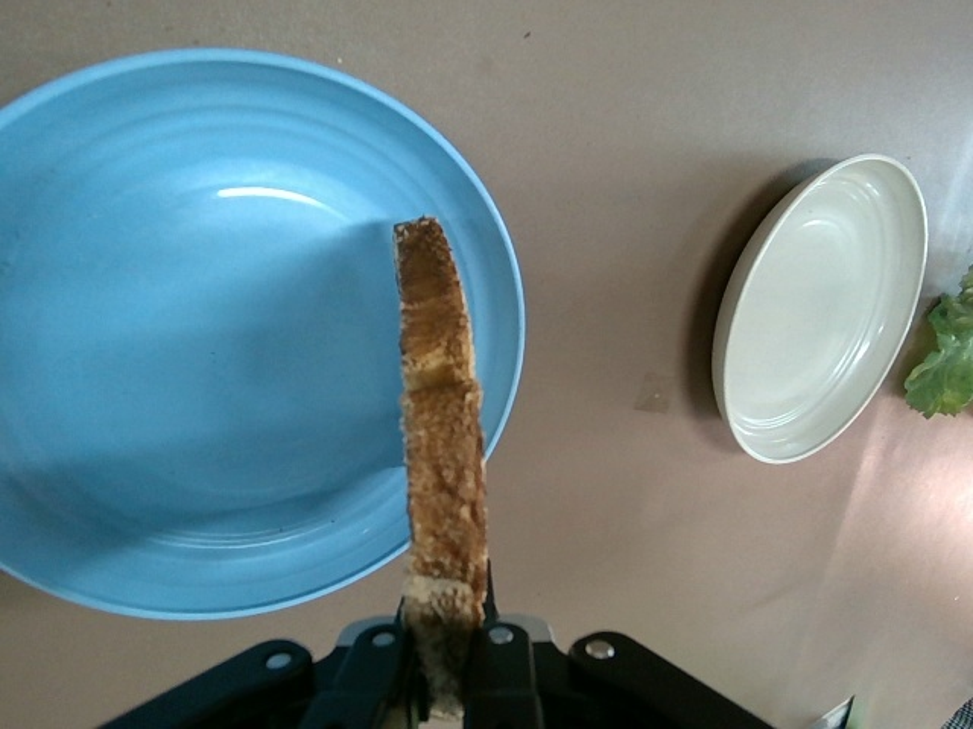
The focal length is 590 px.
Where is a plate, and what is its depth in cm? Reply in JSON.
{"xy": [184, 350], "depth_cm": 20.4}
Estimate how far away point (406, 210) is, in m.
0.229
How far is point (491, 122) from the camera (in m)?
0.243
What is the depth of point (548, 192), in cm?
26.8
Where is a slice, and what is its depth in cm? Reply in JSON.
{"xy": [443, 441], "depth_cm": 11.1}
